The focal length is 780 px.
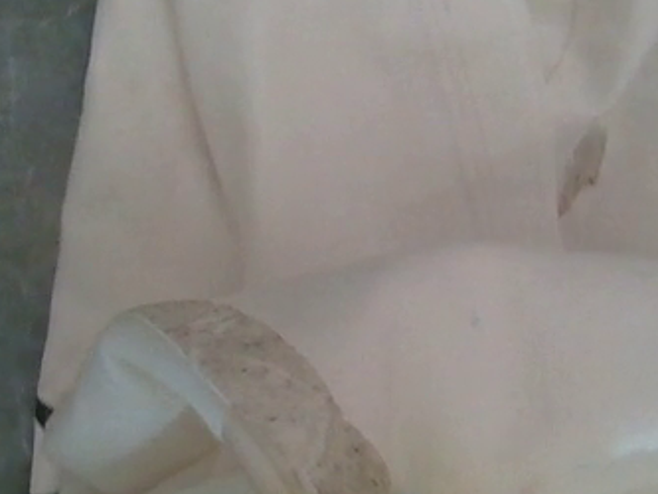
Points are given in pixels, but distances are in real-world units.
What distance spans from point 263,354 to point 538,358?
0.049 meters

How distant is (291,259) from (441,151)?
0.152ft

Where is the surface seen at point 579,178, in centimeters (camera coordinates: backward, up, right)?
(-21.4, 1.9, 7.0)

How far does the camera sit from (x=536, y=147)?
0.660ft

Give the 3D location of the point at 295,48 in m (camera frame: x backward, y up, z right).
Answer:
(-0.182, 0.046, -0.008)

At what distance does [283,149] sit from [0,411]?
9.8 cm

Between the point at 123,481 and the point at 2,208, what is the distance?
0.262 ft

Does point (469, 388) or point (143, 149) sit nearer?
point (469, 388)

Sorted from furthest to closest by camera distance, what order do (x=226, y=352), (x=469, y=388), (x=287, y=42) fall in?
(x=287, y=42) → (x=469, y=388) → (x=226, y=352)

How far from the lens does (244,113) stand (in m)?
0.181

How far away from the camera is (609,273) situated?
13.0 centimetres

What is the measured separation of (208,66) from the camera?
0.598ft

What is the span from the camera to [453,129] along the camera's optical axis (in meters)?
0.193

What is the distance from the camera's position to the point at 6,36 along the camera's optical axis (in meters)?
0.186

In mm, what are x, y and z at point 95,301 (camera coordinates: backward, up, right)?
(-194, -14, -58)

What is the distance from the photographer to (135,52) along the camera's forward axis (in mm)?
188

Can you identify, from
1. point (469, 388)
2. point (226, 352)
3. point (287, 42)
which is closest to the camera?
point (226, 352)

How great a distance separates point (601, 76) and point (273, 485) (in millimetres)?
170

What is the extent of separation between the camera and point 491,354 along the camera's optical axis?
0.116 m

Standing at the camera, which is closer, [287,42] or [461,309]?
[461,309]

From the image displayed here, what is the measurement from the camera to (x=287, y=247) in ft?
0.601

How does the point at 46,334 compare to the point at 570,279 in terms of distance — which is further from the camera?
the point at 46,334
